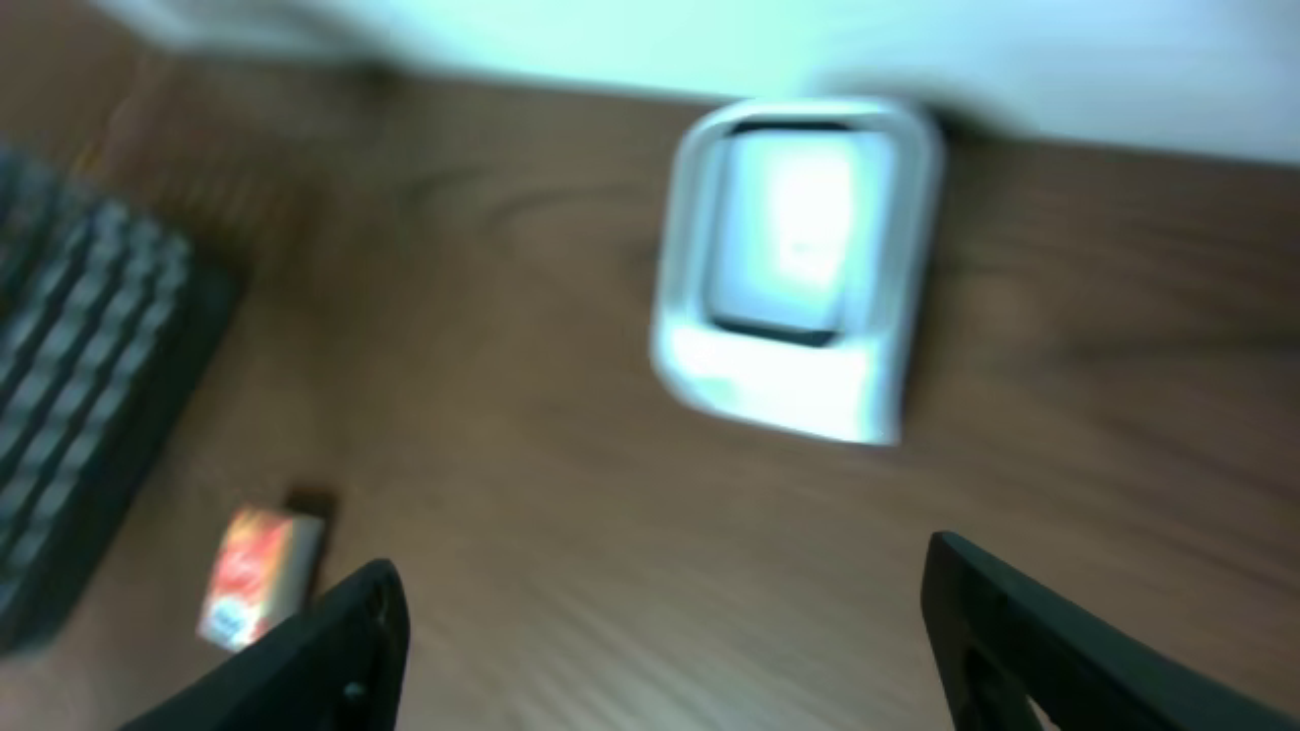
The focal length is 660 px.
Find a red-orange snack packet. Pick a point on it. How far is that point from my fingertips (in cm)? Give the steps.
Where the fingertips would meet: at (642, 604), depth ≈ 9.5 cm
Red-orange snack packet: at (269, 545), depth ≈ 37.9 cm
Forward = object depth - fingertip depth = 37.9 - 9.5 = 28.4 cm
Right of the fingertips ≈ -21.7 cm
Down from the fingertips ≈ 7.1 cm
Distance = √(forward² + right² + down²) = √(28.4² + (-21.7)² + 7.1²) = 36.4 cm
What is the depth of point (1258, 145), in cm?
24.9
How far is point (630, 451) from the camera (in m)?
0.335
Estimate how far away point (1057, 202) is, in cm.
28.4
